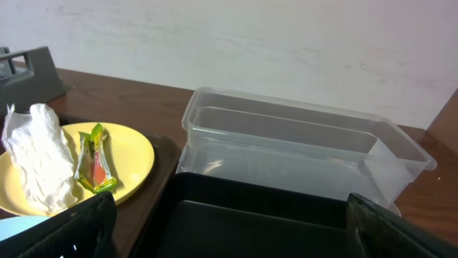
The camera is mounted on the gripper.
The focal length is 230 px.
Prompt: To slide the plate at <129, 151> away from the centre of the photo, which side of it should I push, left or right?
Response: Right.

Prompt: Drag the napkin at <33, 140> horizontally toward the nearest side edge of the frame. Which of its sides is at the back, right or left?
Response: Right.

Prompt: In a per-half count of items, which half's total, left or right, does the plate at <129, 151> not add to?
Response: Right.

